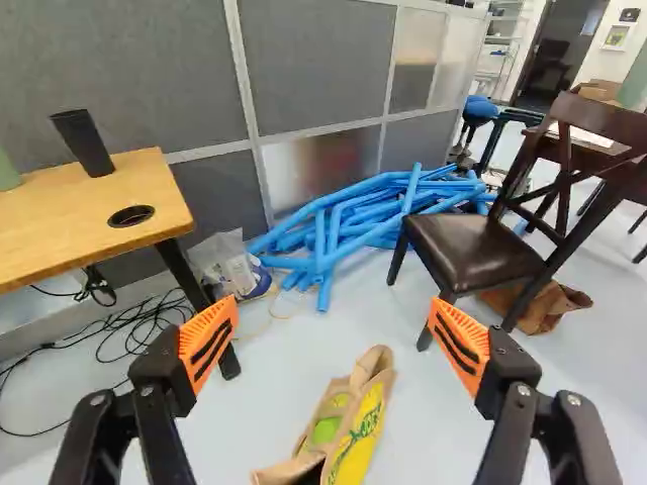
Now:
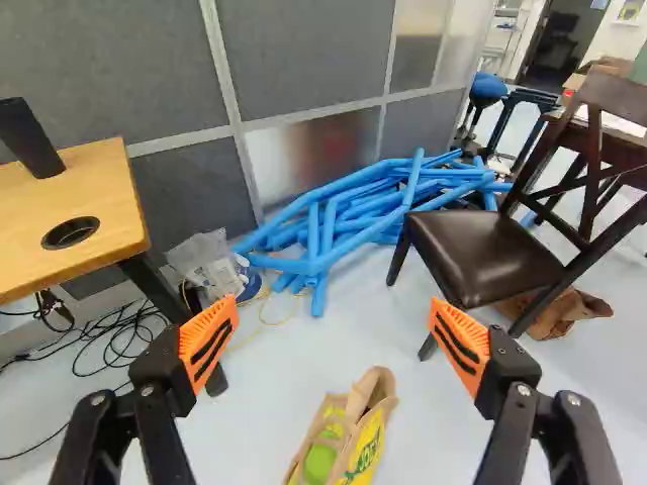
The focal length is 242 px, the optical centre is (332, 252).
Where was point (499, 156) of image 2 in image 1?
[492, 170]
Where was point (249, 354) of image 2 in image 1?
[260, 343]
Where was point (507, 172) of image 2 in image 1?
[500, 185]
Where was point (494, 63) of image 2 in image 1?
[488, 86]
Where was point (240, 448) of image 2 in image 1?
[252, 425]
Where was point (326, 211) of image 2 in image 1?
[331, 217]
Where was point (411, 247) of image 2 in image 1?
[409, 246]
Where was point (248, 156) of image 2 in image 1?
[263, 166]
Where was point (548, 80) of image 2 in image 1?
[541, 101]
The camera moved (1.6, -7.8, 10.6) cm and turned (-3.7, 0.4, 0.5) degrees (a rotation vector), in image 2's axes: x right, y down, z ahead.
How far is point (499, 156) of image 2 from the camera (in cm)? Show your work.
Match in image 1: (492, 170)
Lens distortion: small
With the camera's turn undone = (492, 170) rotated by (3.7, -0.4, -0.5) degrees = (493, 151)
Shift in x = 493 − 499 = -6 px, too small to triangulate
Depth by eye ≈ 204.5 cm
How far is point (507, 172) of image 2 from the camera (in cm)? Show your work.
Match in image 1: (500, 185)
Lens distortion: small
With the camera's turn undone = (500, 185) rotated by (3.7, -0.4, -0.5) degrees = (500, 167)
Shift in x = 500 − 507 = -7 px, too small to triangulate
Depth by eye ≈ 181.3 cm
